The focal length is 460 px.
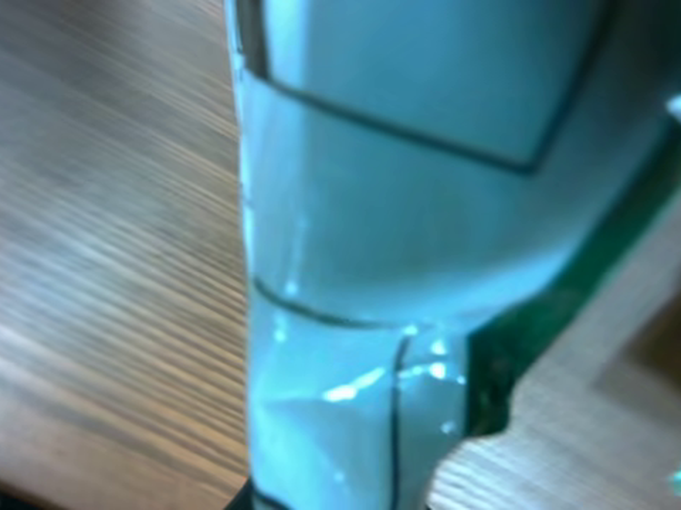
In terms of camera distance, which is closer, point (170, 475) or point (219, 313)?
point (219, 313)

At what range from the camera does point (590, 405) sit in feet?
0.798

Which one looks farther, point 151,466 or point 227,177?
point 151,466

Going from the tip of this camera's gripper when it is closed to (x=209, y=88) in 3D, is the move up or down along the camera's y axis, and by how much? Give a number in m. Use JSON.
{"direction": "up", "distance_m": 0.108}

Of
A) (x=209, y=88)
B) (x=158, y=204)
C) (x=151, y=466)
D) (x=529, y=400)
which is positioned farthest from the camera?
(x=151, y=466)

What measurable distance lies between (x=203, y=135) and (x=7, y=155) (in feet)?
0.327

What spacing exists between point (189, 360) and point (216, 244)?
72 mm

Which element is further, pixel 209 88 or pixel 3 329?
pixel 3 329

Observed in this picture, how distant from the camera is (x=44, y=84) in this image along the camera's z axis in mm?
204

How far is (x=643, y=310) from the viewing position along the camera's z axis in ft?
0.730

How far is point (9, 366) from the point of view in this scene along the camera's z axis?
0.859ft

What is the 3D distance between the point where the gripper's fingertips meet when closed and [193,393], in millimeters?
187

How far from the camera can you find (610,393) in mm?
240

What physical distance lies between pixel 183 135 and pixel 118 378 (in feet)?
0.481

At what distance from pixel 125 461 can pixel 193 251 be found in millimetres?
152

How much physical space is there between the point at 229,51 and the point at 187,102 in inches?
1.15

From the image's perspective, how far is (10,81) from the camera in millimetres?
204

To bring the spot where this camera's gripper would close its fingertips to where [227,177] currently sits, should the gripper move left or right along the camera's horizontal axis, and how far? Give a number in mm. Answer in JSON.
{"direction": "left", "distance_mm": 50}

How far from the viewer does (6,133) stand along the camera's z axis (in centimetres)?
21.3

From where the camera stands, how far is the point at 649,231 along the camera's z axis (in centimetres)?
20.9

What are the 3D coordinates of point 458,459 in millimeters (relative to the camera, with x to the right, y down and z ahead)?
(67, 116, 262)

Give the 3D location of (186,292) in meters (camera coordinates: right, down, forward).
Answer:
(-0.080, 0.019, 0.236)

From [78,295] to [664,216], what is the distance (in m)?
0.289

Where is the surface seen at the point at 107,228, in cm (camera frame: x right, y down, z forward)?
(-11.7, -1.3, 22.7)

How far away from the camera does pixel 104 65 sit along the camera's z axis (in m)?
0.199

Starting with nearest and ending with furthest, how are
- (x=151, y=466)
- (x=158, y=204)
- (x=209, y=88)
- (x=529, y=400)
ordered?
1. (x=209, y=88)
2. (x=158, y=204)
3. (x=529, y=400)
4. (x=151, y=466)

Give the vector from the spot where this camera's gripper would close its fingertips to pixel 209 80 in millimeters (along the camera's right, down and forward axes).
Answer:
(-55, -111, 104)
